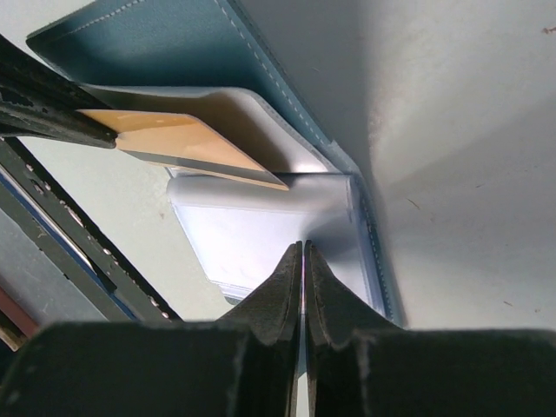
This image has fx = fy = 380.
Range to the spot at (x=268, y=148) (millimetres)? 129 mm
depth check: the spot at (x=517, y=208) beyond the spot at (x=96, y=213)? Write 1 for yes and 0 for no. 0
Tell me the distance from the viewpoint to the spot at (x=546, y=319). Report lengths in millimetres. 119 mm
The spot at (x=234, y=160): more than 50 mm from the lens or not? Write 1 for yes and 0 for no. 1
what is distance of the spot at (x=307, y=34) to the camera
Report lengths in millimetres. 112 mm
